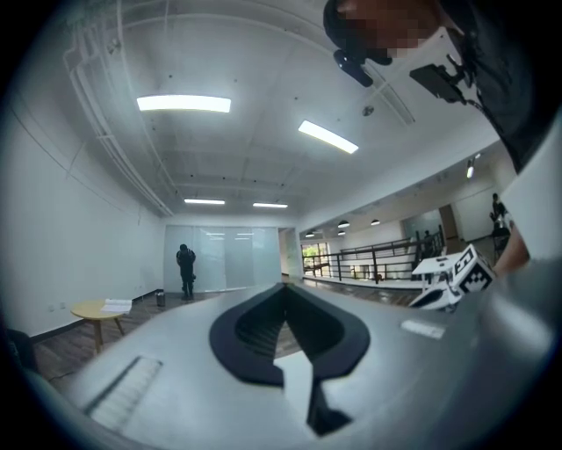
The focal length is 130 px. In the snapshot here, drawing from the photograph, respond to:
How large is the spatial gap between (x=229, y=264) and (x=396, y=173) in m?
5.195

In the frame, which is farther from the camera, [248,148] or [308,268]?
[308,268]

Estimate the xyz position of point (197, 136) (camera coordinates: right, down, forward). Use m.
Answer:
(-1.737, -1.762, 2.185)

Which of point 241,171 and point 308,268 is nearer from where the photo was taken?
point 241,171

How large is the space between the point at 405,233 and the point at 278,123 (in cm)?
597.4

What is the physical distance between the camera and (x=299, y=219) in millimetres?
5650

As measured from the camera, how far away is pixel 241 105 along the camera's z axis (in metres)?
1.776

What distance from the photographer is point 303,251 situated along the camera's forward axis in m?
5.104

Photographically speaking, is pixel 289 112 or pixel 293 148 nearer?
pixel 289 112

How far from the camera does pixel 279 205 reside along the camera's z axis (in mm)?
4226

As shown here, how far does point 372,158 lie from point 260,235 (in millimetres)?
4243

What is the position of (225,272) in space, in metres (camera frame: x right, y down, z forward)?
(-1.866, 1.645, 4.054)

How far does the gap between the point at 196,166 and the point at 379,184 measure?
454.3cm

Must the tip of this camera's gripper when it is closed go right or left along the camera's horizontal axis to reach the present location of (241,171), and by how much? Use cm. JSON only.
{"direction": "left", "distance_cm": 115.7}

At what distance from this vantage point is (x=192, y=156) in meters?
2.656

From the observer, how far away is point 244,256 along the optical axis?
14.628ft

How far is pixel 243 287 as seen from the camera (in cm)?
414.5

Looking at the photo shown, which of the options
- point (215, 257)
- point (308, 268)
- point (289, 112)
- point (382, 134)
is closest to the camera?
point (289, 112)

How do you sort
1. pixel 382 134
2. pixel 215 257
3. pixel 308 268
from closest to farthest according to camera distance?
pixel 382 134, pixel 215 257, pixel 308 268

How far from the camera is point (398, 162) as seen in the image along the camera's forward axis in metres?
2.111

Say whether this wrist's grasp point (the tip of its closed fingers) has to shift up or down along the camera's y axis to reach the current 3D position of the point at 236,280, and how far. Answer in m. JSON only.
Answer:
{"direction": "down", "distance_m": 1.907}

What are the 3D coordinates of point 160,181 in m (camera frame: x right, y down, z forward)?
(-3.392, -1.143, 2.869)

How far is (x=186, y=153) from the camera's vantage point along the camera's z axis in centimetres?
252.8

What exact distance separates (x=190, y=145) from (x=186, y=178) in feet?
4.471

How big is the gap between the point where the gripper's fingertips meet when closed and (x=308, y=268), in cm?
545.8

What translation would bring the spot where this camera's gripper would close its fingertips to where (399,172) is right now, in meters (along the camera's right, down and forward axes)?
(2.415, -1.073, 1.995)

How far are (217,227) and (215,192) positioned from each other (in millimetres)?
1214
